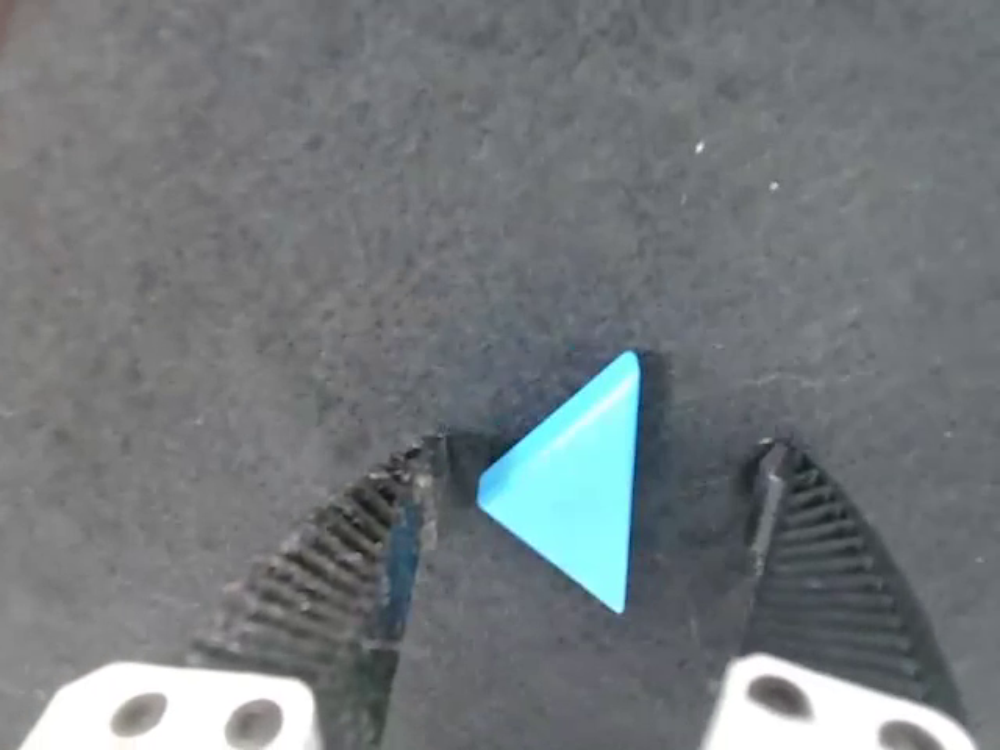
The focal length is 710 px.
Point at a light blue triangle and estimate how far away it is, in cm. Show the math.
Position in the image: (572, 482)
Endpoints: (498, 458), (636, 483)
Size in pixels = √((636 − 498)² + (483 − 458)²) = 140 px
Real size ≈ 2.3 cm
Depth = focal length × real size ÷ size in pixels = 710 × 2.3 ÷ 140 = 11.7 cm
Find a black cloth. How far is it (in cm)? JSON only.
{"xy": [311, 189], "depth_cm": 10.3}
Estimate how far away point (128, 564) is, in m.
0.141
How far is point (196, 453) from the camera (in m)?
0.127
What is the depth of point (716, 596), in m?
0.136
